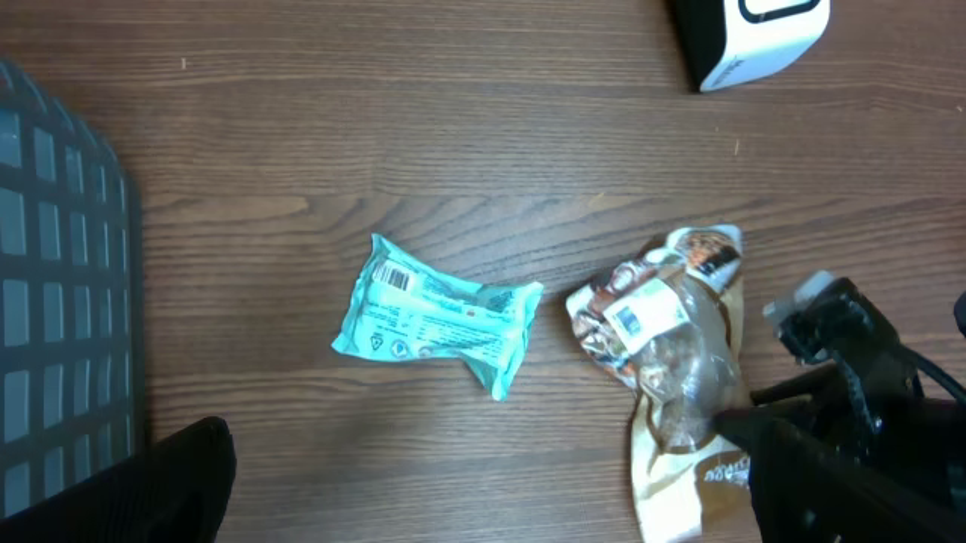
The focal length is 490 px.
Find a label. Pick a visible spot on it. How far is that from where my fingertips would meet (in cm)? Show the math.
Where the fingertips would meet: at (480, 446), depth ≈ 9.5 cm
Label: at (645, 314), depth ≈ 34.1 cm
Ahead = object depth − fingertip depth = 34.1 − 9.5 = 24.6 cm
Right of the fingertips ≈ 11.2 cm
Down from the fingertips ≈ -0.5 cm
Total distance = √(ahead² + right² + down²) = √(24.6² + 11.2² + (-0.5)²) = 27.0 cm
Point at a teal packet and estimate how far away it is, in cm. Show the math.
Position in the image: (424, 315)
Edge pixels: (353, 291), (526, 344)
Size in the image = √((526 − 353)² + (344 − 291)²) = 181 px
True size ≈ 12.6 cm
Depth = focal length × true size / size in the image = 490 × 12.6 / 181 = 34.1 cm
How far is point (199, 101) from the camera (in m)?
0.345
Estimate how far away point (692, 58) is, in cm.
39.8
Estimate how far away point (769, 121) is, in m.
0.416
